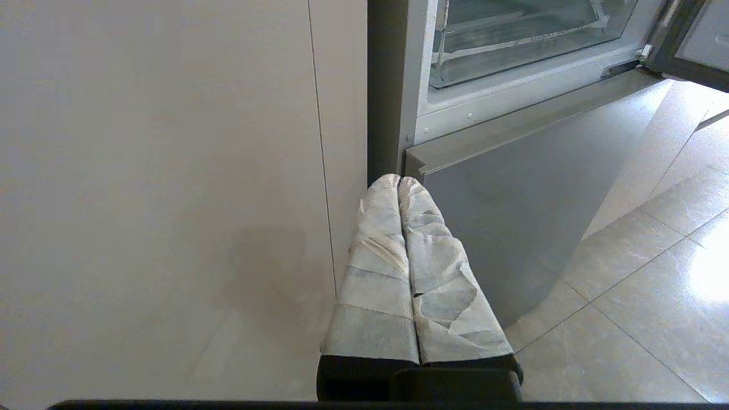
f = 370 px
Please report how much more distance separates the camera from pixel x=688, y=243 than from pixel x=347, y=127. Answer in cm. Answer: By about 92.3 cm.
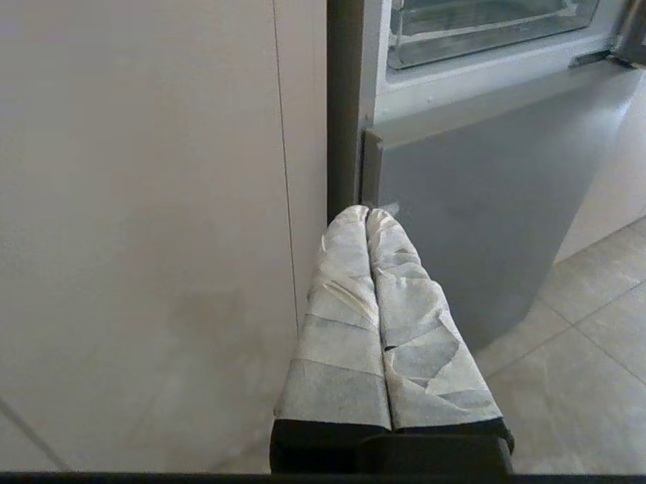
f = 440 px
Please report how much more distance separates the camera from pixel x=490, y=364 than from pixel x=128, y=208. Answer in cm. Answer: By about 68.0 cm.
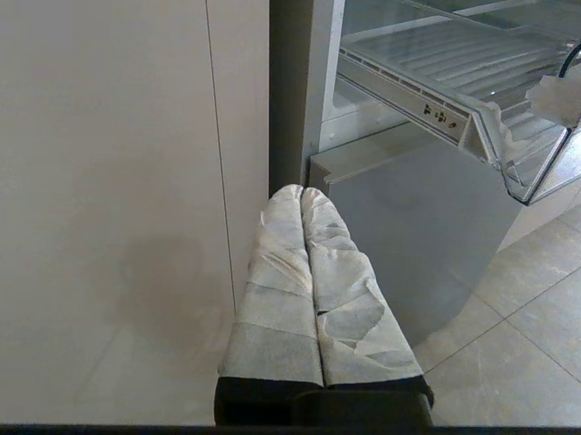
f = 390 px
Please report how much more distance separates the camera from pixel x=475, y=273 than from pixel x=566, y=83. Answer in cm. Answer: By about 77.8 cm.
